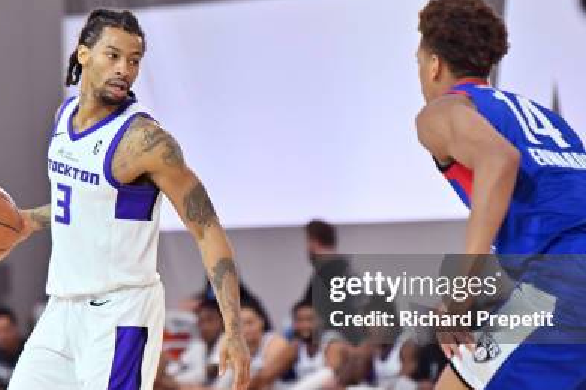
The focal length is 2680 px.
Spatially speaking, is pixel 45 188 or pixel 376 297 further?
pixel 45 188

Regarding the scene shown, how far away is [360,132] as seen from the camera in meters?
17.6

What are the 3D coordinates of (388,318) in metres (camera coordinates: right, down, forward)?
(0.30, 0.39, 8.44)

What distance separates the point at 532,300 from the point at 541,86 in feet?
29.4

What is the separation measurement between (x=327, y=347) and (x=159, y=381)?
1.46m

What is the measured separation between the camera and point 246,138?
1839 centimetres

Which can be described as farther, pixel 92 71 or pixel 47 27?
pixel 47 27

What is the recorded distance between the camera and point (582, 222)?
7.21 metres

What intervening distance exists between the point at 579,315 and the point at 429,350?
7.41m

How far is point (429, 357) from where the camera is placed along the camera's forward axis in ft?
47.6

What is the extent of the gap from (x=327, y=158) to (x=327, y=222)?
1.37 meters

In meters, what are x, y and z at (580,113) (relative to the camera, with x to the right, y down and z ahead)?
(1.68, -0.48, 15.75)

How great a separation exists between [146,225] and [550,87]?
785cm

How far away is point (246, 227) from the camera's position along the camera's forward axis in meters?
18.4

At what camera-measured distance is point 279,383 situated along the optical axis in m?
15.6

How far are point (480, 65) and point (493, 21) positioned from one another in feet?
0.43

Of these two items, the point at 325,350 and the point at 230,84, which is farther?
the point at 230,84

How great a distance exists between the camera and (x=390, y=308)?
812 cm

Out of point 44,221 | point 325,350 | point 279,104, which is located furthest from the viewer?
point 279,104

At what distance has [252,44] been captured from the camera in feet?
60.4

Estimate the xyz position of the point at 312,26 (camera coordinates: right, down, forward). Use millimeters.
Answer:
(131, -1136, 18091)

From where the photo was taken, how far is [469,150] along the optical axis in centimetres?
707

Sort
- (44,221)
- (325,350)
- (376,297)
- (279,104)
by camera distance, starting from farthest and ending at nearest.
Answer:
(279,104) > (325,350) > (44,221) > (376,297)
